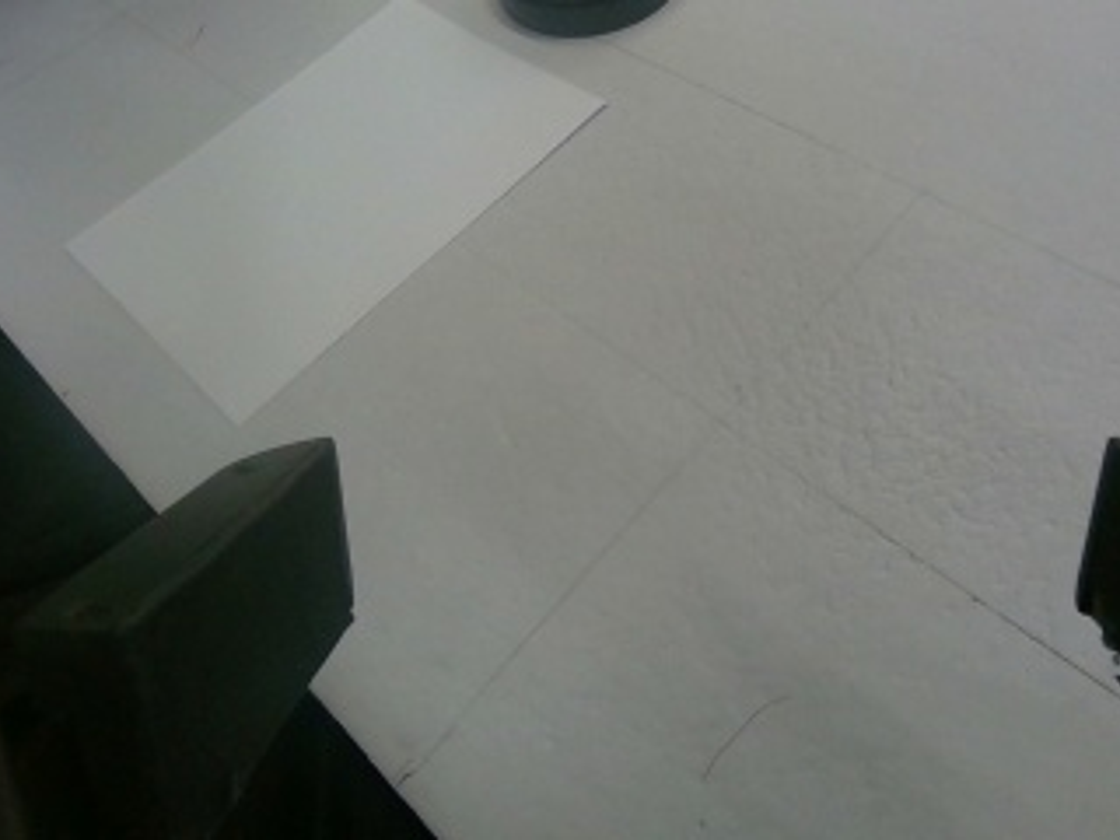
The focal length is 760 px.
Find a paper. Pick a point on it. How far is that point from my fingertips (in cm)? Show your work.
Where the fingertips would meet: pixel (702, 463), depth ≈ 11.2 cm
Paper: pixel (264, 243), depth ≈ 23.4 cm
Forward = object depth - fingertip depth = 23.4 - 11.2 = 12.2 cm
Right of the fingertips ≈ -12.6 cm
Down from the fingertips ≈ -6.1 cm
Total distance = √(forward² + right² + down²) = √(12.2² + (-12.6)² + (-6.1)²) = 18.6 cm
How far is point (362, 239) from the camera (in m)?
0.23
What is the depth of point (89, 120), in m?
0.27
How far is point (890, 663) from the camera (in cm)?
15.7
